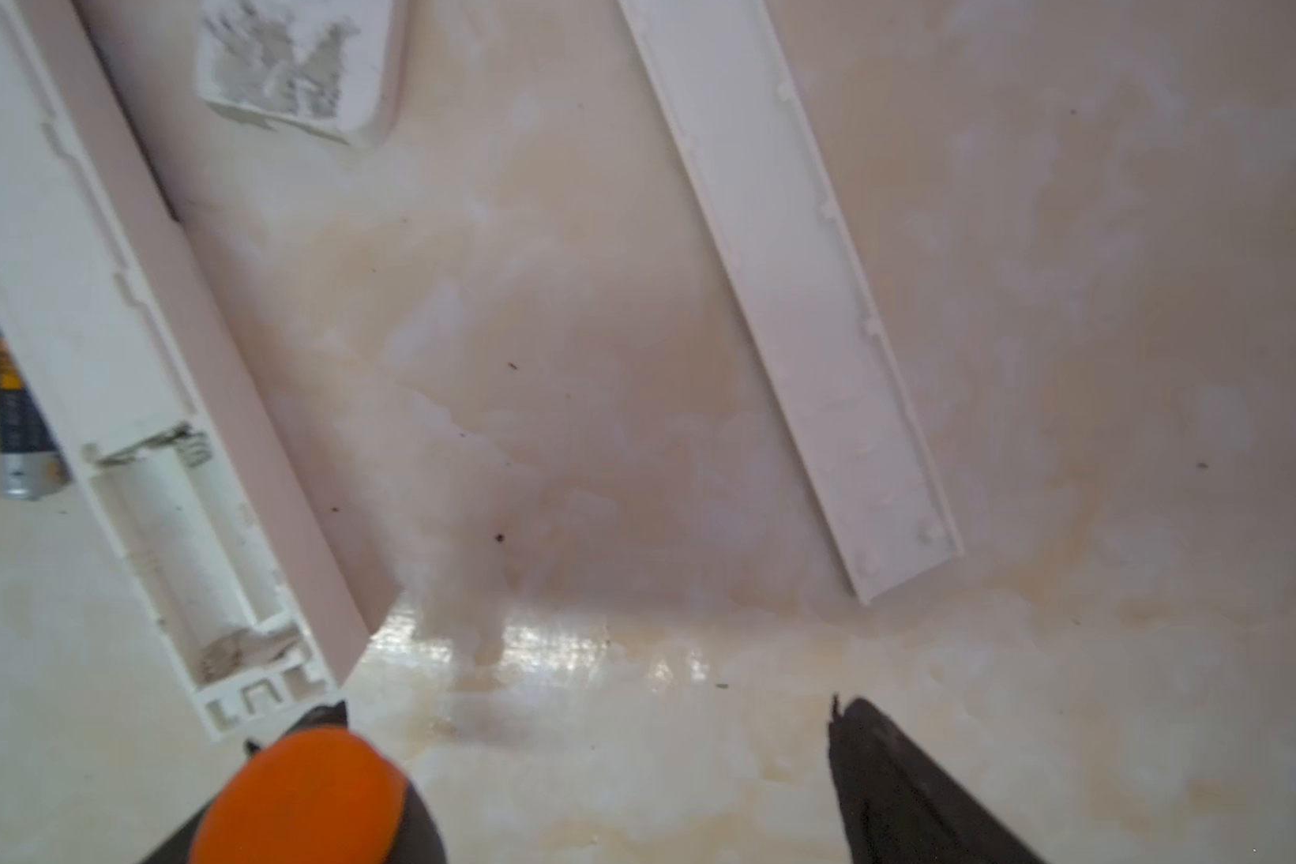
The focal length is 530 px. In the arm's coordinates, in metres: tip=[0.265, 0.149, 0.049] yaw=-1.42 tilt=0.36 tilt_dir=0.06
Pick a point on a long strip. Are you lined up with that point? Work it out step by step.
Long strip: pixel (783, 269)
Going straight down, the gripper lands at: (573, 625)
Error right in the picture ≈ 0.050 m
Error up in the picture ≈ 0.082 m
Picture right, in the arm's axes = (cos(yaw), sin(yaw)) = (cos(-1.42), sin(-1.42)) = (0.150, -0.989)
Picture up, in the arm's axes = (-sin(yaw), cos(yaw)) = (0.989, 0.150)
Move = error right × picture right + error up × picture up = 0.050 × (0.150, -0.989) + 0.082 × (0.989, 0.150) = (0.089, -0.037) m
New position = tip + move = (0.265, 0.149) + (0.089, -0.037) = (0.354, 0.112) m
Length of the move = √(0.089² + (-0.037)²) = 0.096 m
Lined up (within 0.02 m)? 0.096 ≥ 0.02, so no
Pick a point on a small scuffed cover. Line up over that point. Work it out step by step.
Small scuffed cover: pixel (298, 39)
Going straight down, the gripper lands at: (573, 625)
Error right in the picture ≈ -0.054 m
Error up in the picture ≈ 0.123 m
Picture right, in the arm's axes = (cos(yaw), sin(yaw)) = (cos(-1.42), sin(-1.42)) = (0.150, -0.989)
Picture up, in the arm's axes = (-sin(yaw), cos(yaw)) = (0.989, 0.150)
Move = error right × picture right + error up × picture up = -0.054 × (0.150, -0.989) + 0.123 × (0.989, 0.150) = (0.114, 0.072) m
New position = tip + move = (0.265, 0.149) + (0.114, 0.072) = (0.379, 0.221) m
Length of the move = √(0.114² + 0.072²) = 0.135 m
Already lined up (within 0.02 m)? 0.135 ≥ 0.02, so no
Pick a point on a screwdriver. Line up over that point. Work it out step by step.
Screwdriver: pixel (298, 809)
Going straight down, the gripper lands at: (573, 625)
Error right in the picture ≈ -0.032 m
Error up in the picture ≈ 0.014 m (measured in the arm's xy plane; from this camera angle, the point appears below the landing spot)
Picture right, in the arm's axes = (cos(yaw), sin(yaw)) = (cos(-1.42), sin(-1.42)) = (0.150, -0.989)
Picture up, in the arm's axes = (-sin(yaw), cos(yaw)) = (0.989, 0.150)
Move = error right × picture right + error up × picture up = -0.032 × (0.150, -0.989) + 0.014 × (0.989, 0.150) = (0.009, 0.034) m
New position = tip + move = (0.265, 0.149) + (0.009, 0.034) = (0.274, 0.183) m
Length of the move = √(0.009² + 0.034²) = 0.035 m
Already lined up (within 0.02 m)? 0.035 ≥ 0.02, so no
